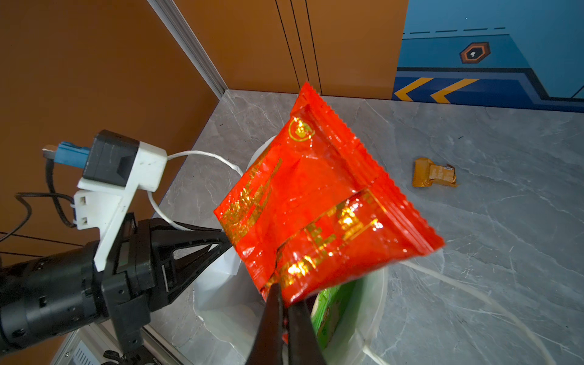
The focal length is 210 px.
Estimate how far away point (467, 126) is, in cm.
46.2
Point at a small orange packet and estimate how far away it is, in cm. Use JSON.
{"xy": [317, 217], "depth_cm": 8.4}
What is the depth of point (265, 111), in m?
0.678
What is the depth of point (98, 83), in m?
0.498
